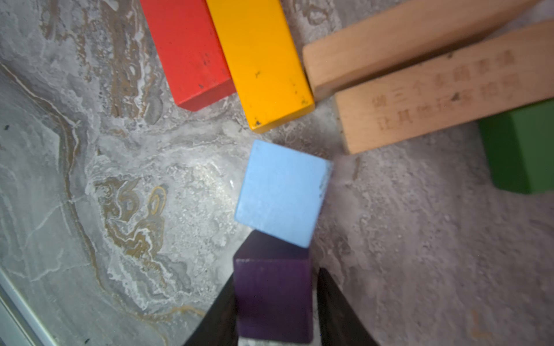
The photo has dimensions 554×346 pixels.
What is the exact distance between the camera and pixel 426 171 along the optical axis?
88 mm

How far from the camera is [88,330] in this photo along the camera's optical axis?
128 millimetres

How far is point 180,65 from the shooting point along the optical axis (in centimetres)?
8.9

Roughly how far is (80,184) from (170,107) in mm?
77

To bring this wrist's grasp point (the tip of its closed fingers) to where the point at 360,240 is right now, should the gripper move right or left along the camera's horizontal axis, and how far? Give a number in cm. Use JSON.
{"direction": "right", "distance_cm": 4.0}

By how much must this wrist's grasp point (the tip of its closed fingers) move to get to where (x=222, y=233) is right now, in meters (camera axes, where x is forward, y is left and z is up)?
(0.012, 0.030, 0.018)

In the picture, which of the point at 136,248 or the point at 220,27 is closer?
the point at 220,27

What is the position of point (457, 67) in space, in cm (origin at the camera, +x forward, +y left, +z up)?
(7.1, -6.6, 3.5)

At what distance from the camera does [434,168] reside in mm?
88

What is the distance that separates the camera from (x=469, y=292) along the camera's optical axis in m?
0.09

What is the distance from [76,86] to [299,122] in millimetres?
137

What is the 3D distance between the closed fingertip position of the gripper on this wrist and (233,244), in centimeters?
2.9

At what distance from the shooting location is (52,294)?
5.17 inches

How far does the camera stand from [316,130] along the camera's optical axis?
9.5 centimetres

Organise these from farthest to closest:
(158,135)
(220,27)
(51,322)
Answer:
(51,322), (158,135), (220,27)

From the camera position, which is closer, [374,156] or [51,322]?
[374,156]

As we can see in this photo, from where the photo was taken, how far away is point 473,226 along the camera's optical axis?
87 millimetres

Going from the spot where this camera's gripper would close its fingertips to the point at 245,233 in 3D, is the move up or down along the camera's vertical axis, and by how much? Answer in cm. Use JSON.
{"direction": "up", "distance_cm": 1.9}

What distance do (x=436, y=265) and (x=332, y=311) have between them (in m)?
0.06

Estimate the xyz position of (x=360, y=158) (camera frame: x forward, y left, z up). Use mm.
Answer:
(93, -40, 5)

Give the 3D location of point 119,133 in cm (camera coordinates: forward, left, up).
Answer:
(11.5, 9.3, 2.0)

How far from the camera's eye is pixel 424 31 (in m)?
0.06

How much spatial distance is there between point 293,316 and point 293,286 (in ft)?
0.03

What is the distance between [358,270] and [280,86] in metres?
0.09

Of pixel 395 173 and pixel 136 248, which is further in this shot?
pixel 136 248

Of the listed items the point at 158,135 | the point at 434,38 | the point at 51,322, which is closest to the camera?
the point at 434,38

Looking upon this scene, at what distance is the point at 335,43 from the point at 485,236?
10.1cm
